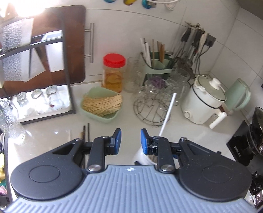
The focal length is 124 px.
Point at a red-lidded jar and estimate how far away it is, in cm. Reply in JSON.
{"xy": [113, 73], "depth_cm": 47.8}
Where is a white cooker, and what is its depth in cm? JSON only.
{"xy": [205, 101], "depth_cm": 44.8}
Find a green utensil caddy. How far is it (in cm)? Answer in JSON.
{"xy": [156, 65], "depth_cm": 57.8}
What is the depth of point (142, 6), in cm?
38.7
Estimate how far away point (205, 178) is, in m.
0.046
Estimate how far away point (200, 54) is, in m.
0.740
